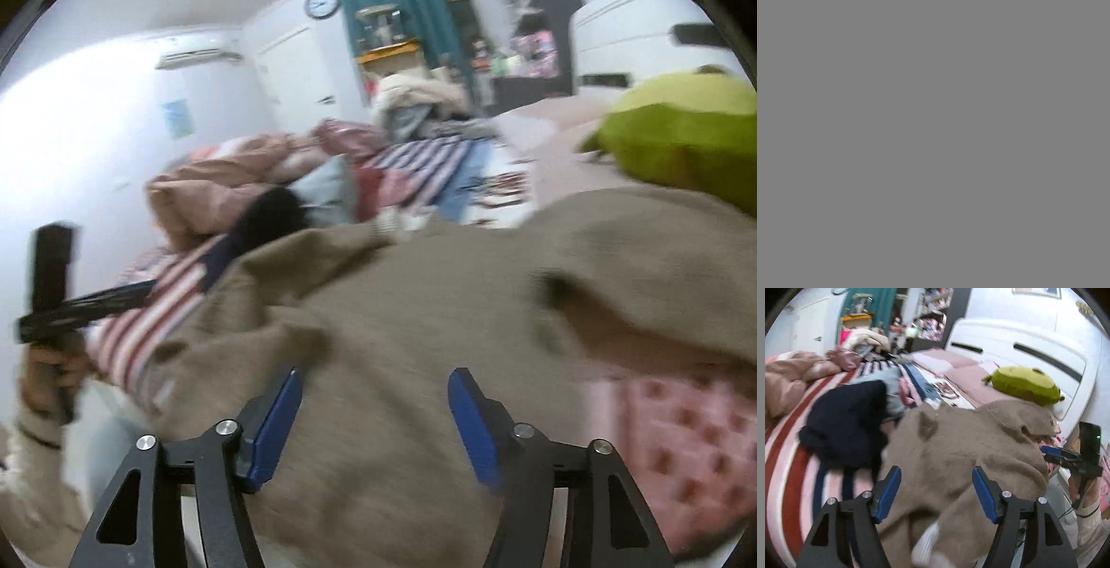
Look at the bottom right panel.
From the look of it, the spot at (x=966, y=359) is 96 cm from the camera.
From the look of it, the dark navy garment at (x=847, y=422) is 21 cm from the camera.
From the look of it, the green plush toy at (x=1024, y=387) is 45 cm from the camera.
From the look of it, the spot at (x=828, y=403) is 24 cm from the camera.
From the look of it, the spot at (x=930, y=390) is 64 cm from the camera.
From the look of it, the spot at (x=946, y=348) is 133 cm from the camera.
